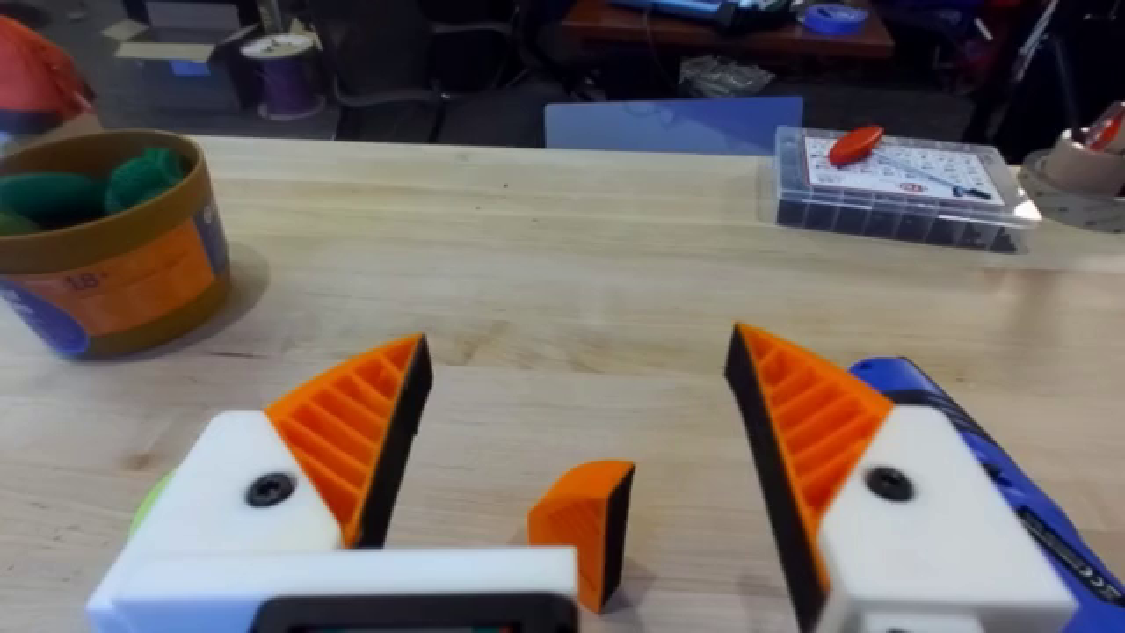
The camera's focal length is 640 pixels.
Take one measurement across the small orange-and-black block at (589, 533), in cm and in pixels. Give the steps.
Actual span ≈ 4.2 cm
Edges: (528, 526), (624, 537)
Apparent span = √((624 - 528)² + (537 - 526)²) = 97 px
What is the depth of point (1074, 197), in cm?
53.3
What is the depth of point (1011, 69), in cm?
225.6
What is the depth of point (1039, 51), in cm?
203.8
